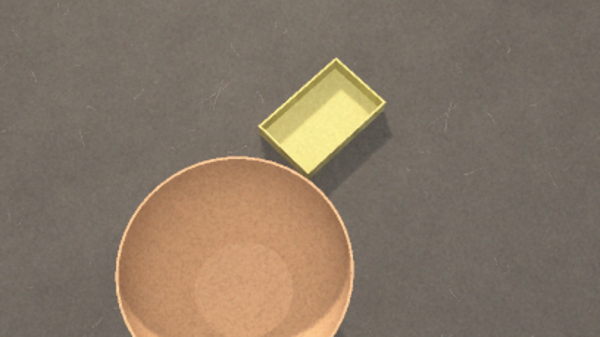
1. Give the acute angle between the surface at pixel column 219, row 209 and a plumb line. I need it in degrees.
37
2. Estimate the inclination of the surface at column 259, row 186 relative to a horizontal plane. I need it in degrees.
71
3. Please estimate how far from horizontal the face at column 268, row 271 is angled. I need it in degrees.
0
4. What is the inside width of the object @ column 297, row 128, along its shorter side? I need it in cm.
5.2
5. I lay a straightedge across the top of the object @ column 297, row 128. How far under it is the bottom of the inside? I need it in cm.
1.3
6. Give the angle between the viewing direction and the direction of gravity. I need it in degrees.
21
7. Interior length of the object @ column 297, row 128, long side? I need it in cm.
8.3
